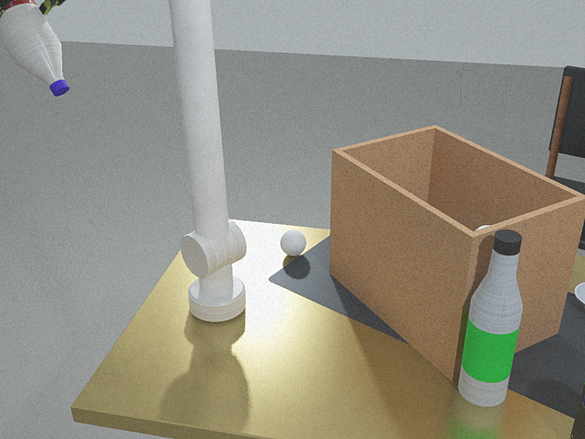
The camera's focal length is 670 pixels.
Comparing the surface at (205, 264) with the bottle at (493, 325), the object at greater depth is the surface at (205, 264).
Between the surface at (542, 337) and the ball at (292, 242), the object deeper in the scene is the ball at (292, 242).
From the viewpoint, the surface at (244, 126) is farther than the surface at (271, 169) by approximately 0.55 m.
